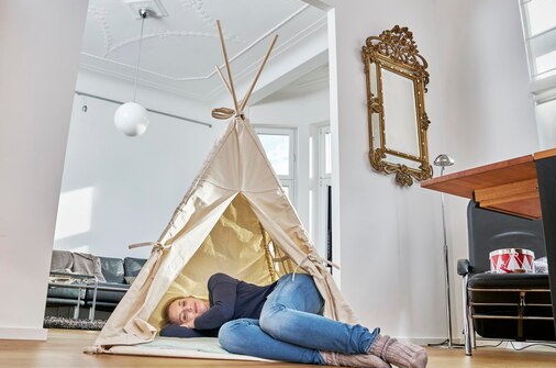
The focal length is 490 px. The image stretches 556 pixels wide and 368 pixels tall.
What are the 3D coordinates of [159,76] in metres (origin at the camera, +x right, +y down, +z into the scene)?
(-1.45, -1.32, 5.90)

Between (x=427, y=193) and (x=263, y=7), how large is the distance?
229 cm

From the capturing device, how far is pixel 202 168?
2.35 metres

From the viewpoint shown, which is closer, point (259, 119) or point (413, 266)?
point (413, 266)

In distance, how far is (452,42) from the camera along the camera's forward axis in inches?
159

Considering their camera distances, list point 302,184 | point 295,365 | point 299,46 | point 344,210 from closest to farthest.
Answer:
point 295,365
point 344,210
point 299,46
point 302,184

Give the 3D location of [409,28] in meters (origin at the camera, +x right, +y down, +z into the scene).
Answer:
(1.06, -1.27, 4.00)

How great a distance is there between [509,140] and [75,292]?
3.93 metres

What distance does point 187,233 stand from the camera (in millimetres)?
2151

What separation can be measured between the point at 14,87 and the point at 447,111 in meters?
3.13

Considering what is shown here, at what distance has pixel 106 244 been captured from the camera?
17.9 feet

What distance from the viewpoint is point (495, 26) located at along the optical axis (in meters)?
3.75

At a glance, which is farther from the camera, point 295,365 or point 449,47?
point 449,47

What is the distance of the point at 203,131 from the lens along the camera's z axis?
6.50m

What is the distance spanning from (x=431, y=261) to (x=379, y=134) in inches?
39.0

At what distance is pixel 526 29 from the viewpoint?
3545mm

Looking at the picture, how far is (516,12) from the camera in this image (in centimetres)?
362

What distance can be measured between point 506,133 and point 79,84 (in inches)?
181

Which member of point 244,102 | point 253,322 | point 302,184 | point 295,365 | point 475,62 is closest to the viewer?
point 295,365

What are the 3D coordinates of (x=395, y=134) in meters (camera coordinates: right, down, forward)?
(0.85, -0.36, 3.58)

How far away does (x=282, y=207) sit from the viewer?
2.35 metres

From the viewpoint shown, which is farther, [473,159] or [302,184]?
[302,184]

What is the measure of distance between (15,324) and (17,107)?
0.99m
